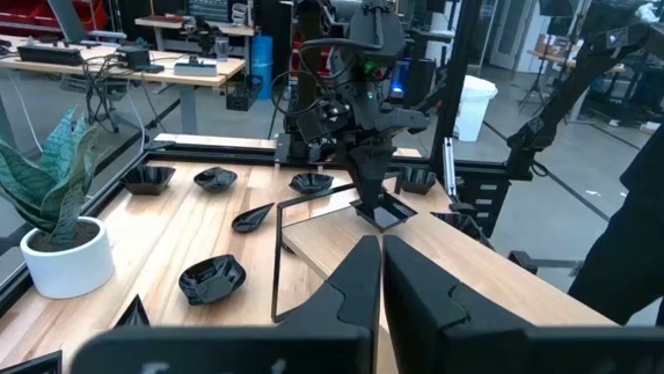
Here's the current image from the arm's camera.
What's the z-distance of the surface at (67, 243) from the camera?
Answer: It's roughly 0.51 meters from the lens.
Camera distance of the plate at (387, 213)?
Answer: That's 0.48 meters.
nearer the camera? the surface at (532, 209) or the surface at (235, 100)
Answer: That would be the surface at (235, 100).
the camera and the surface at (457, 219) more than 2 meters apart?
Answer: No
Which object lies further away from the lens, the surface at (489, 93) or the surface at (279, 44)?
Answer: It would be the surface at (279, 44).
